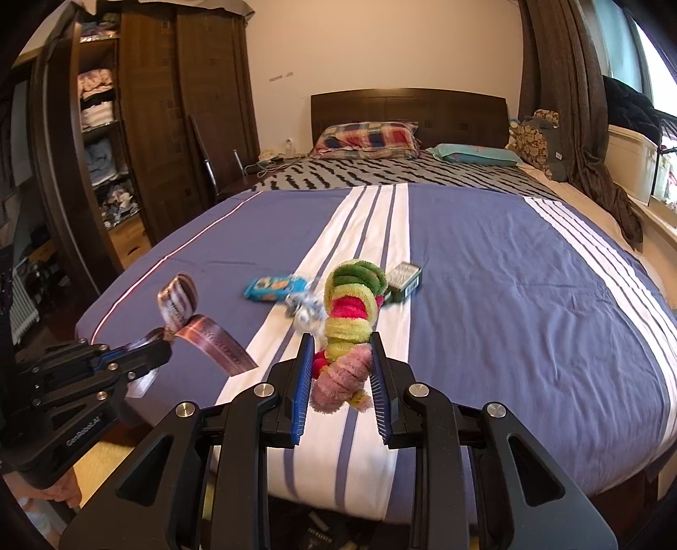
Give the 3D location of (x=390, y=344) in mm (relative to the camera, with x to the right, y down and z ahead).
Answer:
(61, 76, 293)

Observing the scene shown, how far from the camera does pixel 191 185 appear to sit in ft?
4.75

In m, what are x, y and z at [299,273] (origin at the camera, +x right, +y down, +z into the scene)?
(-0.067, -0.011, 0.452)

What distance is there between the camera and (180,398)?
254 millimetres

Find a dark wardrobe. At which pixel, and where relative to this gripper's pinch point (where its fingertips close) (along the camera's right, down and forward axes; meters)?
(139, 148), offset (-1.094, -0.757, 0.862)

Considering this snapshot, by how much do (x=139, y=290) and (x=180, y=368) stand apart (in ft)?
0.98

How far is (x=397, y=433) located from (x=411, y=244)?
46.0 cm

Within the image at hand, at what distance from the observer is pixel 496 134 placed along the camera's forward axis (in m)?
1.41

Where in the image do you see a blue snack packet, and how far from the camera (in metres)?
(271, 289), 0.389 metres

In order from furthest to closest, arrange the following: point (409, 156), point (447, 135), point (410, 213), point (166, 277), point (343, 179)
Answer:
point (447, 135) → point (409, 156) → point (343, 179) → point (410, 213) → point (166, 277)

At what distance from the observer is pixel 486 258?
429mm

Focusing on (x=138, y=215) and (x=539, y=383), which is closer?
(x=539, y=383)

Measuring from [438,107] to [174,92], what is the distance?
1774 mm

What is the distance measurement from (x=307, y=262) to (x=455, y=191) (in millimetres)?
598

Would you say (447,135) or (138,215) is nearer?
(138,215)

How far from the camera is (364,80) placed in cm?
151.5

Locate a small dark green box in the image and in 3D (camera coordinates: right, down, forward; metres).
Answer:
(404, 277), at (0.094, -0.002, 0.360)

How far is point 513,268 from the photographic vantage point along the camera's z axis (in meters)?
0.40

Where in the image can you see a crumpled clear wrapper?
(306, 311)

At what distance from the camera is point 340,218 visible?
2.149ft

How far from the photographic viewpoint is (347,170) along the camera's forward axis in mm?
1222
